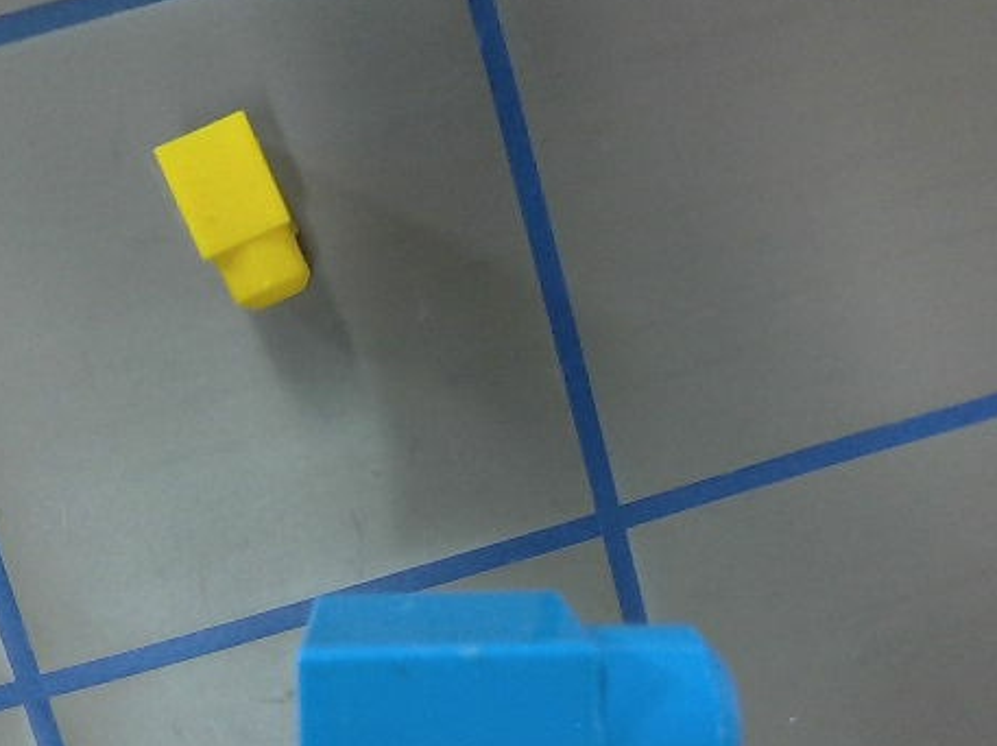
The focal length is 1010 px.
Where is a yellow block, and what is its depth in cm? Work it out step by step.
Location: (214, 166)
Endpoints: (198, 129), (274, 302)
Span in the image = √((274 - 198)² + (302 - 129)²) = 189 px
True span ≈ 5.9 cm
Distance = focal length · true span / span in the image = 1010 · 5.9 / 189 = 31.5 cm
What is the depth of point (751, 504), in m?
0.416
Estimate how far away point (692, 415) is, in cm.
40.9
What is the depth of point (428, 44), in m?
0.380
